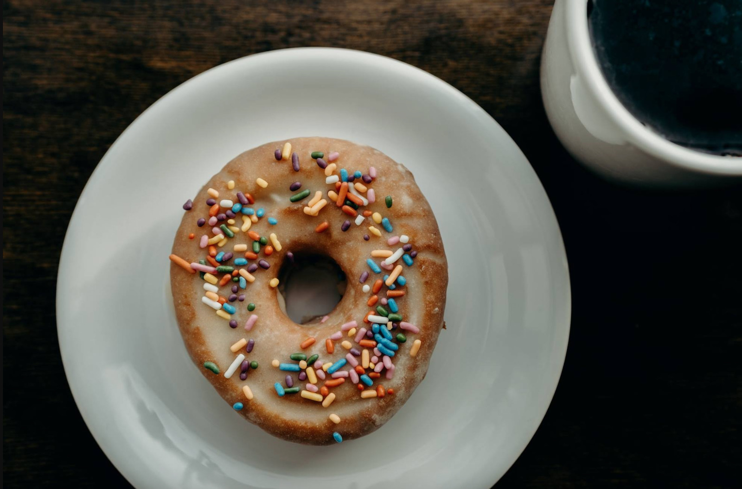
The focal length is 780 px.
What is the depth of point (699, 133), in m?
0.197
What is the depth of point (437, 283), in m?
0.234
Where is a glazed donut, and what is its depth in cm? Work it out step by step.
Location: (284, 233)
Edges: (295, 139), (326, 444)
Apparent span = √((326 - 295)² + (444 - 139)²) = 307 px
Physical span ≈ 9.2 cm
Distance from the camera = focal length · physical span / apparent span = 780 · 9.2 / 307 = 23.4 cm
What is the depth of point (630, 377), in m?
0.264
